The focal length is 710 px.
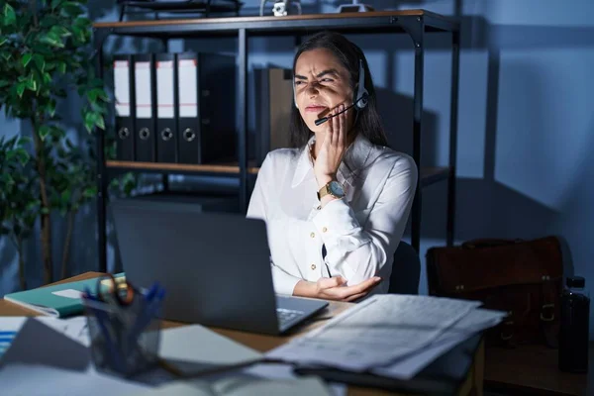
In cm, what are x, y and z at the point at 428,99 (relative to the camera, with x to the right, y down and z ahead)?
(45, -34, 242)

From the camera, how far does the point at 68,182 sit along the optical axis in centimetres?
277

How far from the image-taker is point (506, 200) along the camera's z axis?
2361mm

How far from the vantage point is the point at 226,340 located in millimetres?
1024

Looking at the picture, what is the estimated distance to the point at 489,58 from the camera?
2.32 metres

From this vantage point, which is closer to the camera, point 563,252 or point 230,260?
point 230,260

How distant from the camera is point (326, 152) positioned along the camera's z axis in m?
1.79

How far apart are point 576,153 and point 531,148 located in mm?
139

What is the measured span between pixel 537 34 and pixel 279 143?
0.89 meters

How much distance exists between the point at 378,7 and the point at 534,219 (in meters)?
0.88

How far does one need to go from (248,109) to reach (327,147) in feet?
3.02

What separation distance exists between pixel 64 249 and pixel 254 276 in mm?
2171

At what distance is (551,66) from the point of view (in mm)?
2246

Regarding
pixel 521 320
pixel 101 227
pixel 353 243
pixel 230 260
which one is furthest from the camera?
pixel 101 227

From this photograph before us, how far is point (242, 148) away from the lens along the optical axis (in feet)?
7.42

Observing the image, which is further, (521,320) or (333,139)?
(521,320)

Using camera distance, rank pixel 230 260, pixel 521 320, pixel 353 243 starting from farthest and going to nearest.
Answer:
pixel 521 320 > pixel 353 243 > pixel 230 260

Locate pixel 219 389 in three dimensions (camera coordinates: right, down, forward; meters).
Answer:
(-0.09, 0.21, 0.78)

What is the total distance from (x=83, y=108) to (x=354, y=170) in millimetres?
1125

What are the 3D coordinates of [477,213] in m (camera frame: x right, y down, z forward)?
(0.61, 0.05, 2.41)

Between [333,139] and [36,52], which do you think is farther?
[36,52]

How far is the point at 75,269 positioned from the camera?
122 inches

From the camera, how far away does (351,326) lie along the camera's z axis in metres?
1.02
